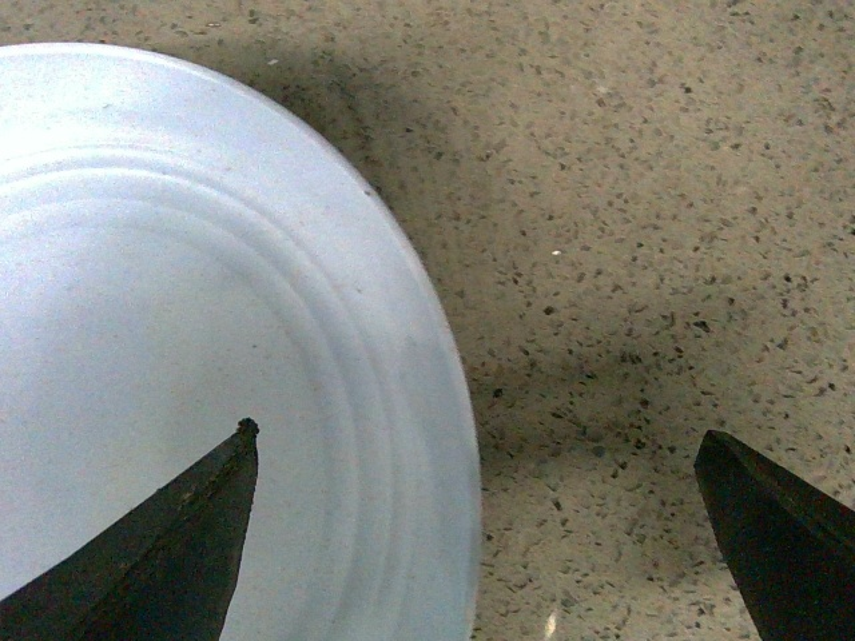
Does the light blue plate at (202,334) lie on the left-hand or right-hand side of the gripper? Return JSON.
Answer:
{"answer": "left"}
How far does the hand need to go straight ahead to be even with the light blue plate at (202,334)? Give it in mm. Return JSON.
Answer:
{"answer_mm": 40}
